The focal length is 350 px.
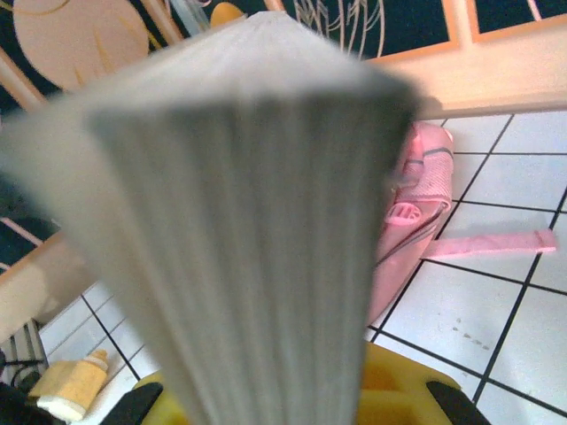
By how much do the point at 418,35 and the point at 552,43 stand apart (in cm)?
18.5

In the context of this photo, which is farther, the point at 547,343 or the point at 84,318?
the point at 84,318

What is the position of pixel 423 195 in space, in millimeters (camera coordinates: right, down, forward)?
(169, -25, 418)

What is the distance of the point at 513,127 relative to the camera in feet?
1.62

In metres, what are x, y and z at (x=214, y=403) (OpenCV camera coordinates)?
(-0.012, 0.032, 0.059)

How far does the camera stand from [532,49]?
0.48 metres

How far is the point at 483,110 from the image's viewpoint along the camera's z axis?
563mm

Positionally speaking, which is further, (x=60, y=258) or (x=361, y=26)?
(x=60, y=258)

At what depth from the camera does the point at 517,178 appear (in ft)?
1.38

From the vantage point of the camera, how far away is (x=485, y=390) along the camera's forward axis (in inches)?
10.66

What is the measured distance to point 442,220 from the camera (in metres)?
0.41

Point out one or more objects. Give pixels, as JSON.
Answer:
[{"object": "blue hardcover book", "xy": [248, 222]}]

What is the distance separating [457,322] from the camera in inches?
12.66

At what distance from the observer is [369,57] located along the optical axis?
65.1 centimetres

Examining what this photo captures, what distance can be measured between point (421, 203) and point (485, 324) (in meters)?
0.15

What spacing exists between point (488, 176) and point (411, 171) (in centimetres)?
9.6

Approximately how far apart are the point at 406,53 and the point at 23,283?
87.9 cm

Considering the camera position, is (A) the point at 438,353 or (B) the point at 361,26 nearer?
(A) the point at 438,353
